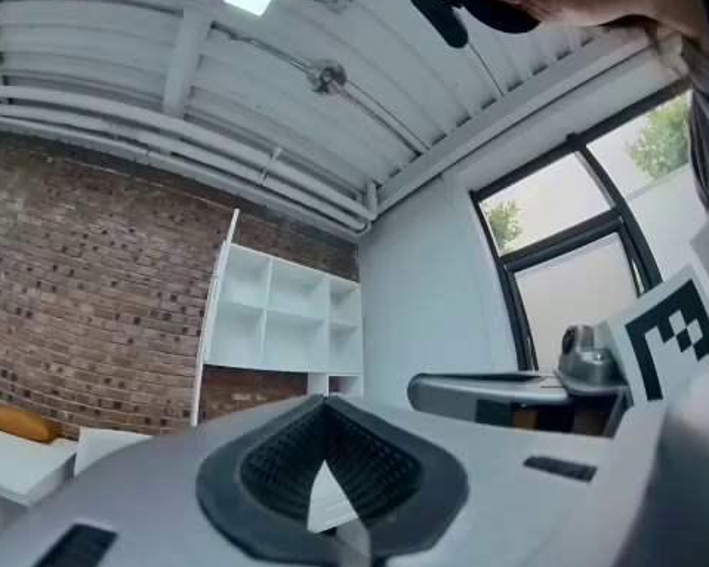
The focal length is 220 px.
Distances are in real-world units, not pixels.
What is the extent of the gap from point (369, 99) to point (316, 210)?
0.980 metres

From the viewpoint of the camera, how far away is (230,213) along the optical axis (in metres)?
1.503

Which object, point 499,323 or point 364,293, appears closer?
point 499,323

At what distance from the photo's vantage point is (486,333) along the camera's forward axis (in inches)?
49.97

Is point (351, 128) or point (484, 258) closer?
point (484, 258)

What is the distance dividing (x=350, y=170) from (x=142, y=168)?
171.8 centimetres

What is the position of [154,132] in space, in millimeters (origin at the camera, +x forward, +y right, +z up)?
(977, -1288, 1041)

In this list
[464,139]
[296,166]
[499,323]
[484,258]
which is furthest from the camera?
[296,166]

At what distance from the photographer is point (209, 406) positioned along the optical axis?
1.008 meters

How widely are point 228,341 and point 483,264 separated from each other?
165.4 cm

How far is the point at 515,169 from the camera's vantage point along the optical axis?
62.33 inches

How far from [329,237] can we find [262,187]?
2.679ft

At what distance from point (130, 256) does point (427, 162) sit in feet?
7.483

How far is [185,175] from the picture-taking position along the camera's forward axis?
4.312 ft

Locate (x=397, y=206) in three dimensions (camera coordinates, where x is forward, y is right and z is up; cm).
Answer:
(213.1, 42.6, 75.0)

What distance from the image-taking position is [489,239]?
1.596 metres

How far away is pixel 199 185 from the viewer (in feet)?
4.524

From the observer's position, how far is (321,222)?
210.4cm

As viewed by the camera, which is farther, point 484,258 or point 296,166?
point 296,166

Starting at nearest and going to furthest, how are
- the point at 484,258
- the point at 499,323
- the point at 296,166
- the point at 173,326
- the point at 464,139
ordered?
1. the point at 173,326
2. the point at 499,323
3. the point at 484,258
4. the point at 464,139
5. the point at 296,166

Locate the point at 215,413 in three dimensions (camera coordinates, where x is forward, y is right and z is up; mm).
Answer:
(1016, -783, -756)

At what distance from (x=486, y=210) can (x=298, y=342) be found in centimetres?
185.9

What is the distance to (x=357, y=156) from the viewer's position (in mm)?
1826
